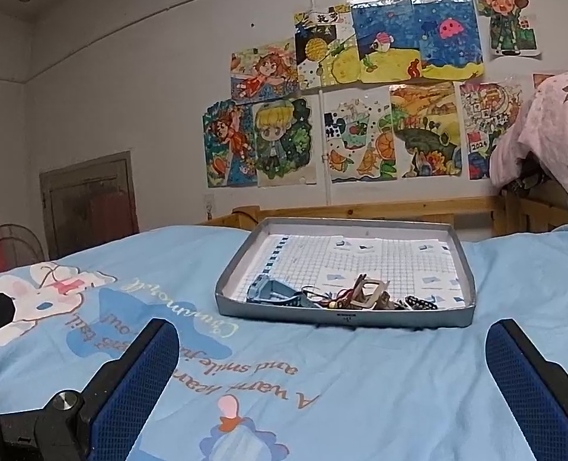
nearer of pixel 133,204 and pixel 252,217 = Pixel 252,217.
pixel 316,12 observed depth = 1.33m.
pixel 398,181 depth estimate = 1.35m.
